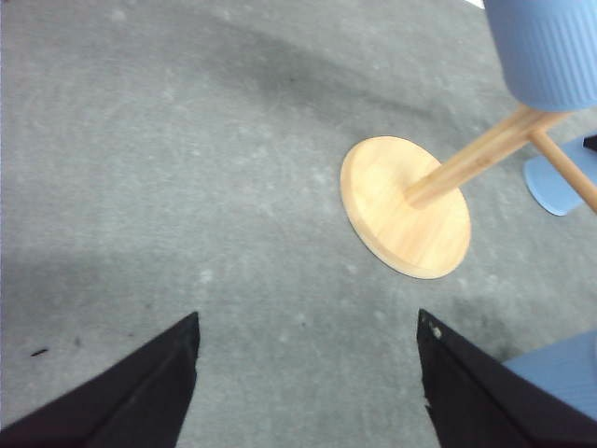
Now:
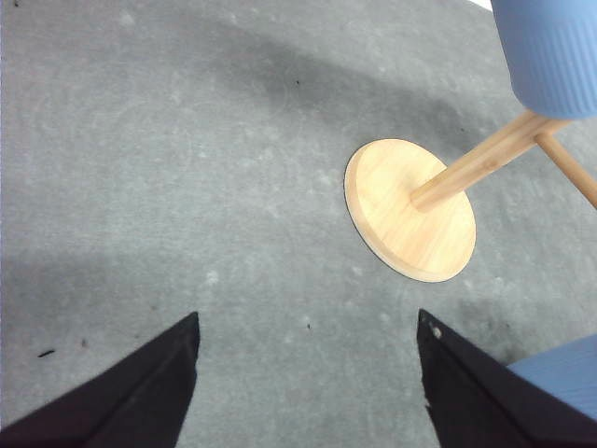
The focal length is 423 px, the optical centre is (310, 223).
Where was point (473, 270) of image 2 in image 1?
[467, 267]
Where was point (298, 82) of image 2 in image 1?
[291, 80]
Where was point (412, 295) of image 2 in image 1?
[407, 293]
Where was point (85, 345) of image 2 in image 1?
[78, 344]
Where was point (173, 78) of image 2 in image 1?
[166, 76]
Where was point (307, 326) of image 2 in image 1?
[302, 324]
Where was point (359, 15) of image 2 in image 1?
[353, 13]
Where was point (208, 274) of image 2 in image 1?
[202, 273]
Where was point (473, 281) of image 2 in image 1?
[467, 279]
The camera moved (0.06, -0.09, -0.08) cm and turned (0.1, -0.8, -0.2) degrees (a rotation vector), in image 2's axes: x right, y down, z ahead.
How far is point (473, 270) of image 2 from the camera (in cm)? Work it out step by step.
In image 1: (467, 267)
Lens distortion: small
Without the rotation = (467, 267) rotated by (-0.1, 0.8, 0.2) degrees = (474, 269)
Parallax in x = 474 - 473 = 1 px, too small to triangulate
Depth ~ 42.9 cm
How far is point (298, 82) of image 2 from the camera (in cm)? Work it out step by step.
In image 1: (291, 80)
Lens distortion: small
Without the rotation = (291, 80) rotated by (-0.1, 0.8, 0.2) degrees = (297, 81)
Parallax in x = 297 - 298 = -1 px, too small to triangulate
Depth ~ 43.0 cm
